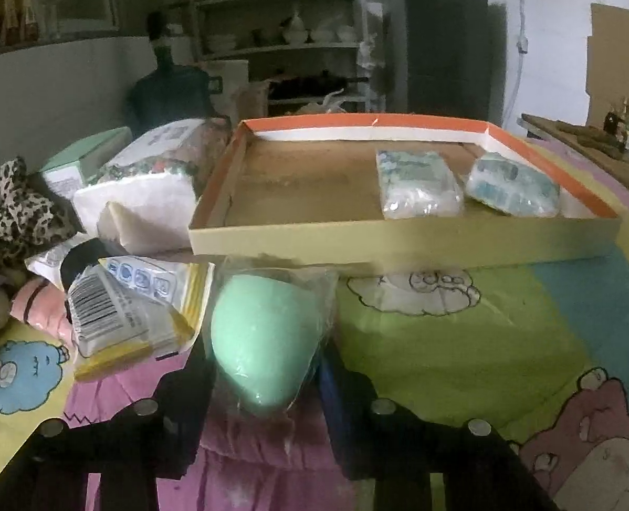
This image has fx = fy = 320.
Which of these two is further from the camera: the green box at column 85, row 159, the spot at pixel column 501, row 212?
spot at pixel column 501, row 212
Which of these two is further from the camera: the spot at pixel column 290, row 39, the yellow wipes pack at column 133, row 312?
spot at pixel column 290, row 39
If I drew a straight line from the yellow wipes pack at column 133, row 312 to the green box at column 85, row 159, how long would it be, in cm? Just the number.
15.4
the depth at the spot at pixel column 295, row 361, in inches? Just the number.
3.8
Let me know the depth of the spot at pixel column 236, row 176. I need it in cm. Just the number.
26.3
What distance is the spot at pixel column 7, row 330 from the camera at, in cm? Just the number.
12.9
